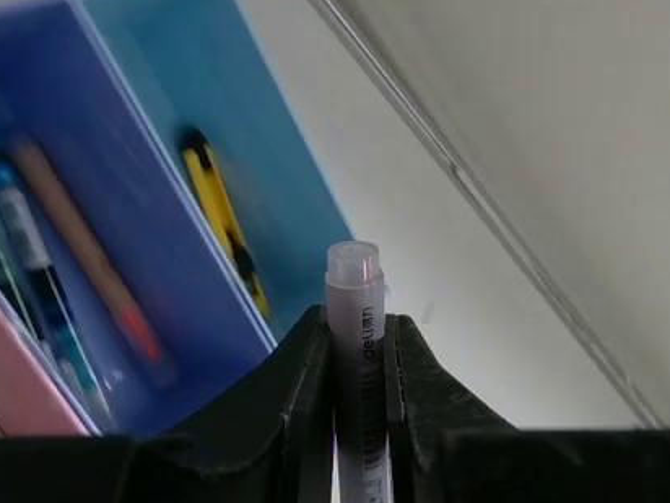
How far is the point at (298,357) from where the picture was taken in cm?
11 centimetres

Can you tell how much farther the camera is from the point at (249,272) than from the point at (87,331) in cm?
6 centimetres

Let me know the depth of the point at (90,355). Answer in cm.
27 centimetres

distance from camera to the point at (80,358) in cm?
26 centimetres

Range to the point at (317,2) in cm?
43 centimetres

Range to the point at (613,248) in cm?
57 centimetres

